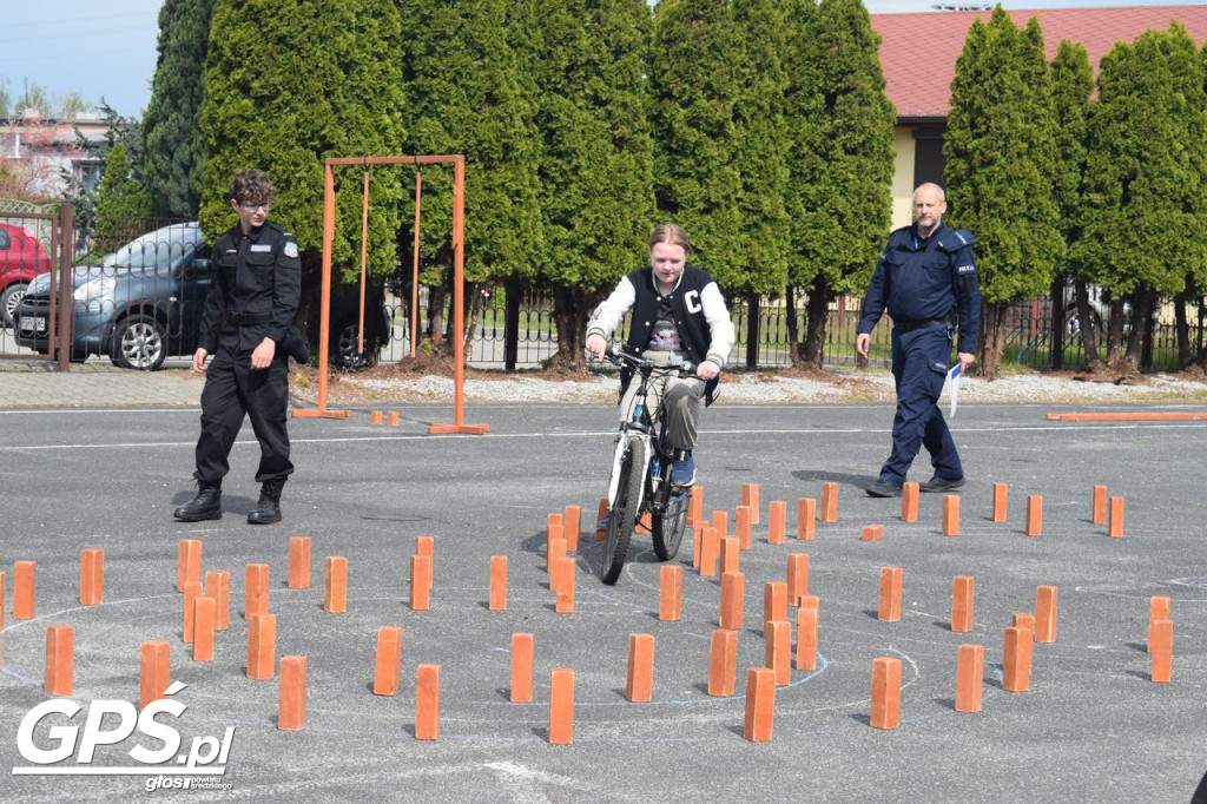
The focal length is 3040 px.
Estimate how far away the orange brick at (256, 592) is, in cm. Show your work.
Opposite edges: (250, 563), (250, 619)
Physical size ≈ 22.7 cm
Apparent size = 619 − 563 = 56 px
Distance from the camera = focal length × physical size ÷ apparent size = 3040 × 22.7 ÷ 56 = 1232.3 cm
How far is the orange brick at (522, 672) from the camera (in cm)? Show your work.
Opposite edges: (523, 633), (520, 702)
Physical size ≈ 24.2 cm
Apparent size = √((523 − 520)² + (702 − 633)²) = 69 px
Distance from the camera = focal length × physical size ÷ apparent size = 3040 × 24.2 ÷ 69 = 1066.2 cm
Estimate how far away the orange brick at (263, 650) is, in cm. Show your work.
Opposite edges: (262, 614), (260, 680)
Physical size ≈ 24.0 cm
Apparent size = √((262 − 260)² + (680 − 614)²) = 66 px
Distance from the camera = focal length × physical size ÷ apparent size = 3040 × 24.0 ÷ 66 = 1105.5 cm
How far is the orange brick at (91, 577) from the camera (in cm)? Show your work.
Opposite edges: (91, 548), (91, 605)
Physical size ≈ 25.3 cm
Apparent size = 605 − 548 = 57 px
Distance from the camera = focal length × physical size ÷ apparent size = 3040 × 25.3 ÷ 57 = 1349.3 cm
